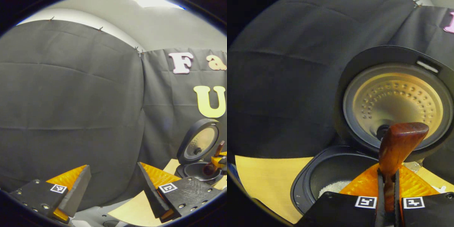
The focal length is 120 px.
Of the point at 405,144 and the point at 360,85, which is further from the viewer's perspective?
the point at 360,85

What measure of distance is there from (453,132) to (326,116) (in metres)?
0.739

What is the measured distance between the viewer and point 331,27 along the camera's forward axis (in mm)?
557

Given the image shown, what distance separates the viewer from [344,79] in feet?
0.566

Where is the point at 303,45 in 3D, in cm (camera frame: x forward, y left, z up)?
(55.7, 24.8, 40.1)

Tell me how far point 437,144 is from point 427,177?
0.401m

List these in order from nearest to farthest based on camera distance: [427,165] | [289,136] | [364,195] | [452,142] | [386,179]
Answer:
[364,195] → [386,179] → [452,142] → [427,165] → [289,136]

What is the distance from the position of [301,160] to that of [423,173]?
806 millimetres

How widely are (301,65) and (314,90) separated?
18.5cm

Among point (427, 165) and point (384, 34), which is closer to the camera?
point (427, 165)

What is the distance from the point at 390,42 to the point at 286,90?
799 millimetres

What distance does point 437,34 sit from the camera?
17.57 inches

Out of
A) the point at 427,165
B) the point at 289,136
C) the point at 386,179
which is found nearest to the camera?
the point at 386,179

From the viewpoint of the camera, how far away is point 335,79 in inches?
28.96

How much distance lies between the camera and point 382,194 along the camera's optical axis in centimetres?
7.1

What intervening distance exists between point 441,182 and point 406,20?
4.361 feet

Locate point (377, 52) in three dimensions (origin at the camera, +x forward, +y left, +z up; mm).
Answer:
(133, -40, 89)

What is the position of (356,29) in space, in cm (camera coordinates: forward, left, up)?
(61.4, -3.3, 60.9)

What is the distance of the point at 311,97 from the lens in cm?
72.7

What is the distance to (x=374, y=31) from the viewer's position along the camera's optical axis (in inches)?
25.80

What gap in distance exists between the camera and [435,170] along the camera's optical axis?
1.428 ft

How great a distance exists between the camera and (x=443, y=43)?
1.380 ft

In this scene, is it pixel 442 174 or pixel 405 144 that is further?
pixel 442 174
